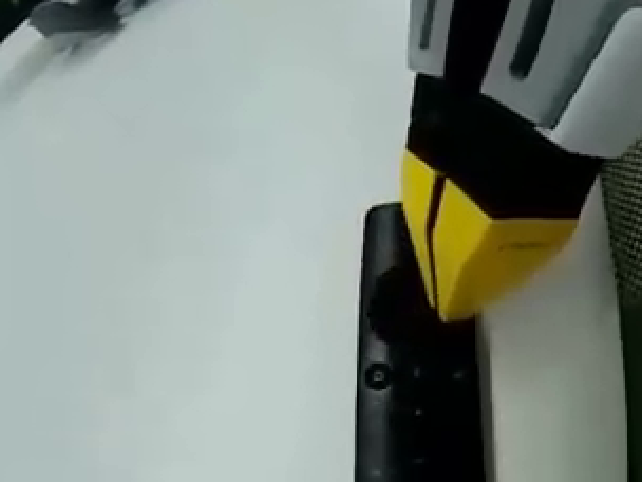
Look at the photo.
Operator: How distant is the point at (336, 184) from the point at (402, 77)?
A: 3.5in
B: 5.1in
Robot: A
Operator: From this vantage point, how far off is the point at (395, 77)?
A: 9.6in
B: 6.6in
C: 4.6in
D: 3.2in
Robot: A
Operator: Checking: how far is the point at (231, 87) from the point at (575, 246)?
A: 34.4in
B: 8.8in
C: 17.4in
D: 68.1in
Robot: B
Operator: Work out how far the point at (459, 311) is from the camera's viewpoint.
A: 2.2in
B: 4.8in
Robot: B
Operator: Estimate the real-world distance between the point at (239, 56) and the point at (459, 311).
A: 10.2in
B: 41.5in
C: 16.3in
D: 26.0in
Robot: A
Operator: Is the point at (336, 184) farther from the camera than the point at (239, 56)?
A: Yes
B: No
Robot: B
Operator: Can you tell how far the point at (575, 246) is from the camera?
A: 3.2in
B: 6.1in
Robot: B
